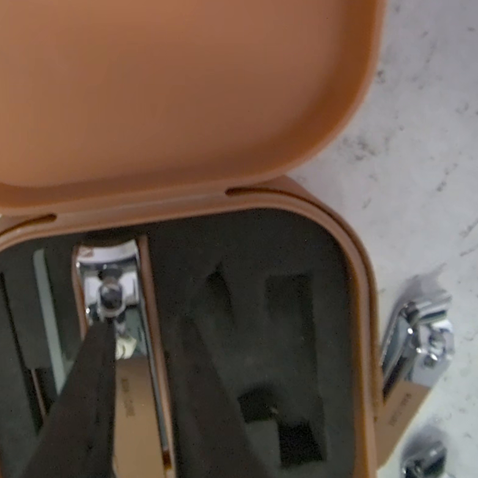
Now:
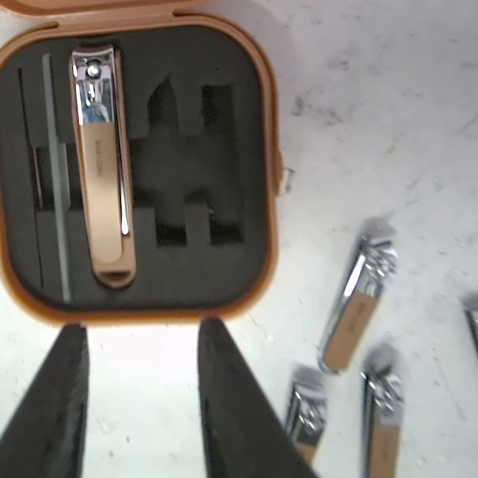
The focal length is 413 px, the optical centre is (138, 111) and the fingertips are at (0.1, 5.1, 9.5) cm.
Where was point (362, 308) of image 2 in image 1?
[408, 399]
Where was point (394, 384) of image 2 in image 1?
out of view
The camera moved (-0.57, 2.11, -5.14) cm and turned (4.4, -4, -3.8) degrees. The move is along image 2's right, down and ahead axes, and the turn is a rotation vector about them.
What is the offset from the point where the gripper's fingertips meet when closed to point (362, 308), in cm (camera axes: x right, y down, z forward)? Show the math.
In image 1: (408, 399)
Lens distortion: small
Corrected for the turn = (408, 399) rotated by (-4.4, 4, 3.8) degrees = (447, 486)
Parallax in y = 486 - 308 = 178 px
Pixels from centre = 486 - 111 = 375 px
Depth = (focal length * move down - pixels from centre * move ahead) / parallax = (413 * 2.11 - 375 * (-5.14)) / 178 = (871.43 - (-1927.5)) / 178 = 2798.93 / 178 = 15.7 cm
Right of the camera ≈ 8.5 cm
Down from the camera ≈ 7.0 cm
Offset = (right, down, depth) - fingertips = (8.5, 7.0, 15.7) - (0.1, 5.1, 9.5) = (8.4, 1.9, 6.2) cm
Between the fingers? no
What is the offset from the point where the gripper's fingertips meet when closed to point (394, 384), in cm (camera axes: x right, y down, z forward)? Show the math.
In image 1: out of view, so can't triangulate
Depth by eye ≈ 16.3 cm
Right of the camera ≈ 10.1 cm
Down from the camera ≈ 10.1 cm
Offset = (right, down, depth) - fingertips = (10.1, 10.1, 16.3) - (0.1, 5.1, 9.5) = (10.0, 5.0, 6.8) cm
Between the fingers? no
